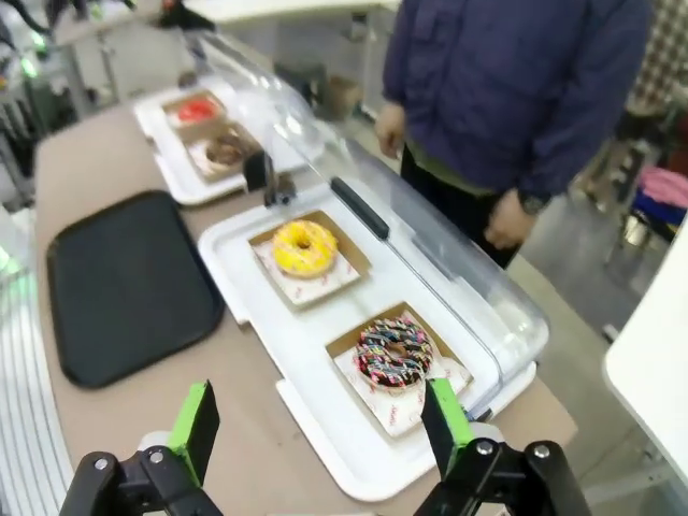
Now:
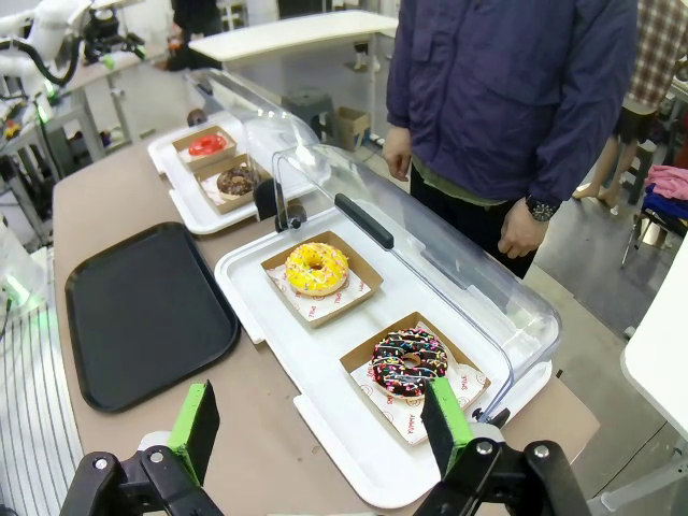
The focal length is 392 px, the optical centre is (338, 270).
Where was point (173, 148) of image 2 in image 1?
[162, 112]
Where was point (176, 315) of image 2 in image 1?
[158, 289]
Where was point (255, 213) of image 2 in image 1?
[243, 185]
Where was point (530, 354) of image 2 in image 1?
[518, 356]
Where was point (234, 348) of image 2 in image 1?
[217, 327]
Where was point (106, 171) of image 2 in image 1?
[92, 131]
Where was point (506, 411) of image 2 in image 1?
[489, 409]
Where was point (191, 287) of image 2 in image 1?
[175, 260]
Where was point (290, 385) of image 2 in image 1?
[274, 369]
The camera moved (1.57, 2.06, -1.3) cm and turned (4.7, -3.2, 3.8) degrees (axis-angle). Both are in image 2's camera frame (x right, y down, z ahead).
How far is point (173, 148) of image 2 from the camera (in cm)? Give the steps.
In image 1: (162, 112)
Lens distortion: too large to triangulate
Depth by eye ~ 92.3 cm
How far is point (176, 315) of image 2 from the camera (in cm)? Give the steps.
In image 1: (158, 289)
Lens distortion: too large to triangulate
Depth by eye ~ 58.7 cm
